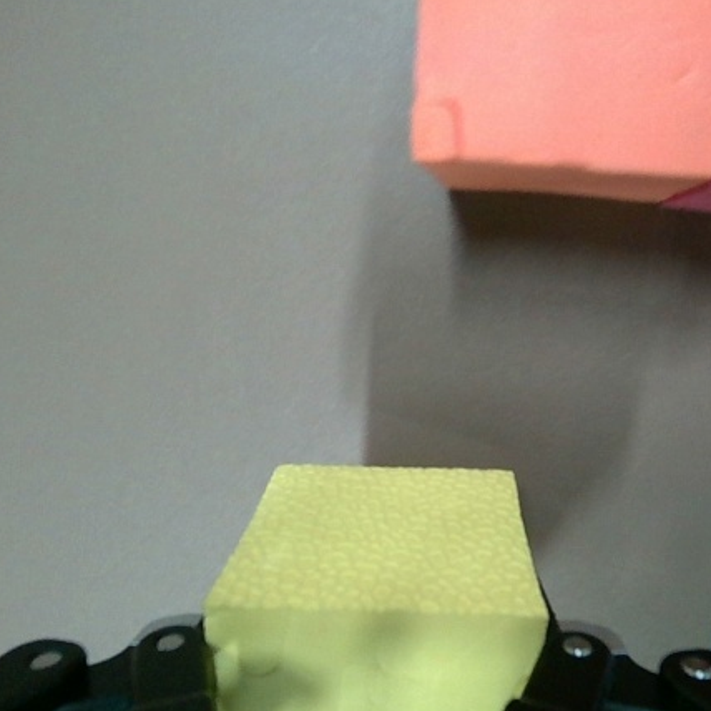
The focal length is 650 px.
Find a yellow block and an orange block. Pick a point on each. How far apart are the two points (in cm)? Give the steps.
Yellow block: pixel (376, 612), depth ≈ 11.1 cm
Orange block: pixel (575, 75), depth ≈ 12.6 cm
Difference across the image ≈ 10.7 cm
Depth difference = 12.6 - 11.1 = 1.5 cm
Total distance = √(difference across the image² + depth difference²) = √(10.7² + 1.5²) = 10.8 cm
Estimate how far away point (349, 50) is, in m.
0.188
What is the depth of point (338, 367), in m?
0.205
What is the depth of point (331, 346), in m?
0.204
